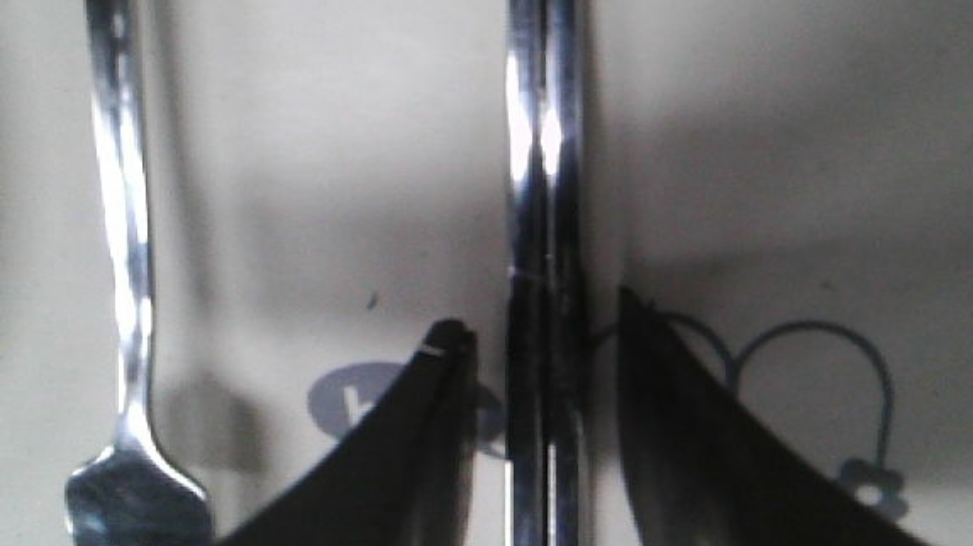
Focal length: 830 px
Q1. How far must the end effector travel sideways and vertically to aim directly at the fork at (x=138, y=512)? Tell me briefly.
A1. 2.5 inches left and 0.9 inches down, then it's aligned.

Q2. Along the viewing direction, how far away is the fork at (x=138, y=512)? Tell me briefly.
A2. It's about 5.0 inches away.

